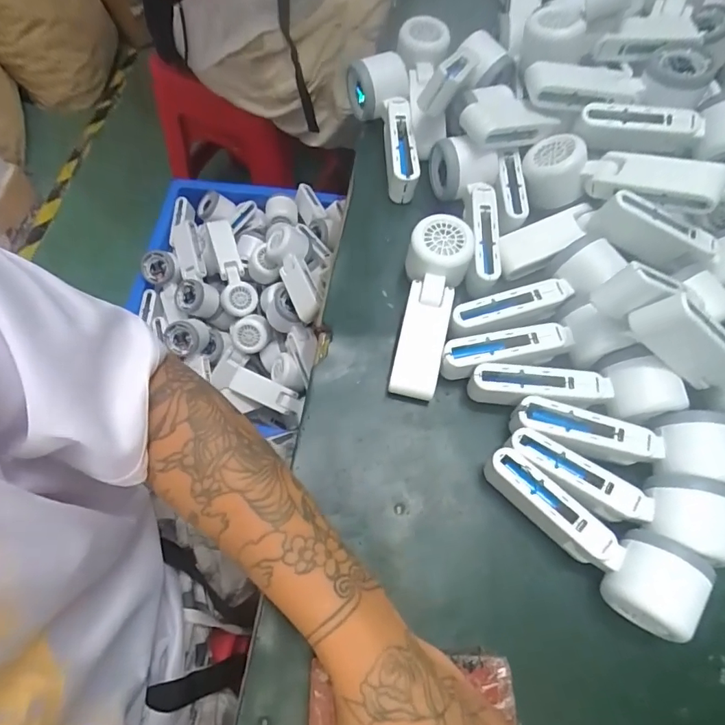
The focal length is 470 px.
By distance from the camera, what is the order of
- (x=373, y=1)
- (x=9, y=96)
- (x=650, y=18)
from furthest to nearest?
(x=9, y=96) → (x=373, y=1) → (x=650, y=18)

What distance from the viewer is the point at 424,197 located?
0.506 meters

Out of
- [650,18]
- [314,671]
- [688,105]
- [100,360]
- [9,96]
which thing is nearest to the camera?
[100,360]

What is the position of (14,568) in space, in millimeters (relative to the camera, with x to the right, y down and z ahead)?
(-175, 104, 232)

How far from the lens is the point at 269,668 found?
0.334 meters

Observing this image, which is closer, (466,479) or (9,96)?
(466,479)

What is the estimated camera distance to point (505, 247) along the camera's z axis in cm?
46.3

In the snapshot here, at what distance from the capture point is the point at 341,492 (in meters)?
0.384

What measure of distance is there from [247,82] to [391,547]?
2.729ft

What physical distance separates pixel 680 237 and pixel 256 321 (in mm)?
577

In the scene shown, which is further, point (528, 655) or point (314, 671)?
point (528, 655)

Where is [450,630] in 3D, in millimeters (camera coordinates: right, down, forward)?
(65, 200, 350)

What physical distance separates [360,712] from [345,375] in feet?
0.810

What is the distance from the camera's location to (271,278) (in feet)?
2.571

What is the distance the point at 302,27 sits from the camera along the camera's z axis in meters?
0.796

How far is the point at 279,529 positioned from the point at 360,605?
0.218 feet

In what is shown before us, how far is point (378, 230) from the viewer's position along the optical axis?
1.619ft

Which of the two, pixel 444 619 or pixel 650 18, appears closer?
pixel 444 619

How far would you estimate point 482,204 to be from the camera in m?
0.455

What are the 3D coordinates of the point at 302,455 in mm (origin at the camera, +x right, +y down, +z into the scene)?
(-50, 77, 391)

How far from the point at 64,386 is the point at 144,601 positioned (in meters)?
0.223

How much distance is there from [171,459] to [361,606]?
0.152m

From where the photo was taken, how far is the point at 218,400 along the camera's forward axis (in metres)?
0.333
